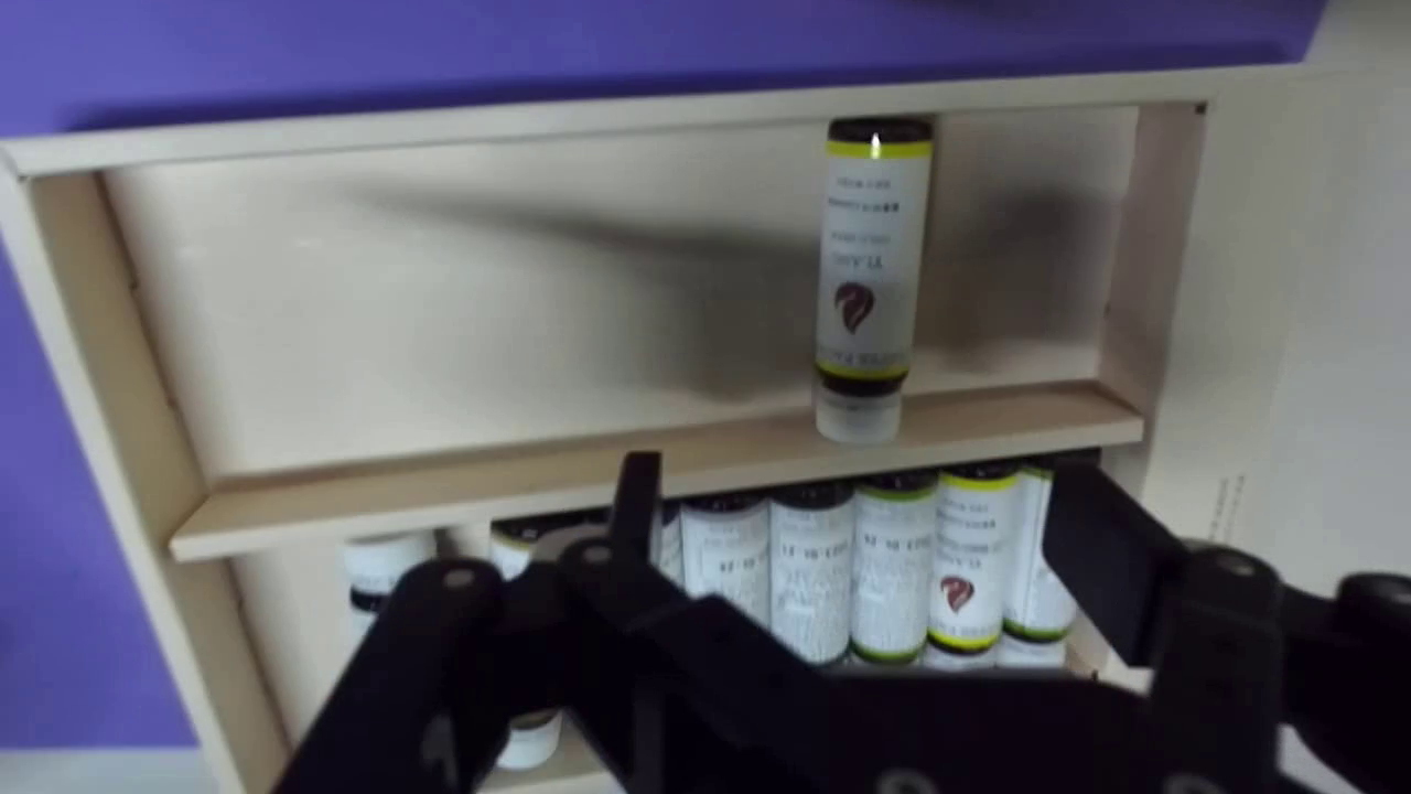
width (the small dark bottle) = 1 inch
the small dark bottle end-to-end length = 3 inches
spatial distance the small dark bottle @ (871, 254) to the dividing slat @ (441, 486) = 5 inches
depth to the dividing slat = 8 inches
